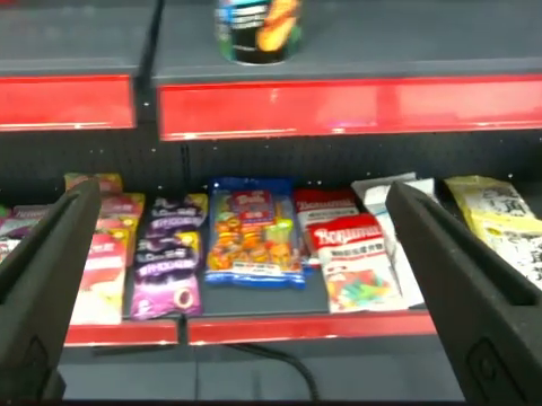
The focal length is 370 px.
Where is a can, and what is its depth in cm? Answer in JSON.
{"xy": [258, 23], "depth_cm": 25.2}
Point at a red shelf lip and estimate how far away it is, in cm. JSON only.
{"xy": [508, 102], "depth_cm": 27.3}
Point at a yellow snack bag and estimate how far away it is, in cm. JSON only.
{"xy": [518, 237], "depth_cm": 66.0}
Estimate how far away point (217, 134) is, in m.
0.275
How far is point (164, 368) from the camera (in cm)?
90.8
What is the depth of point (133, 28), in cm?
33.0
